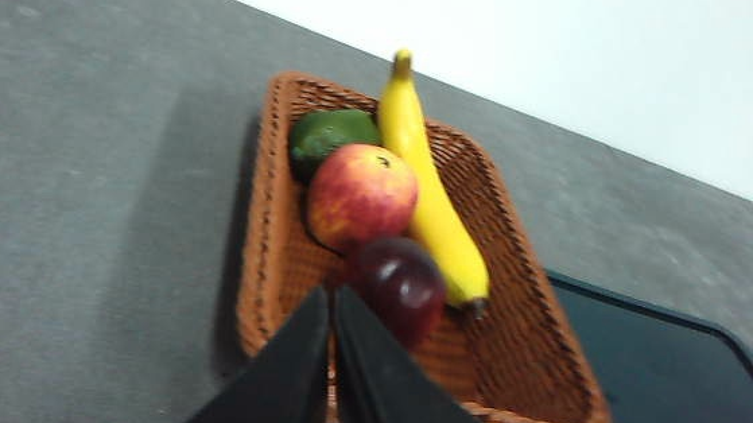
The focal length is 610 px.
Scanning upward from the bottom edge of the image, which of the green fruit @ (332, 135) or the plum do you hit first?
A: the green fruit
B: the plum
B: the plum
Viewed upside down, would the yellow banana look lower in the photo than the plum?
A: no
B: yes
B: yes
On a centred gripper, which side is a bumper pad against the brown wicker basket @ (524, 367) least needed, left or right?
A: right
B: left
B: left
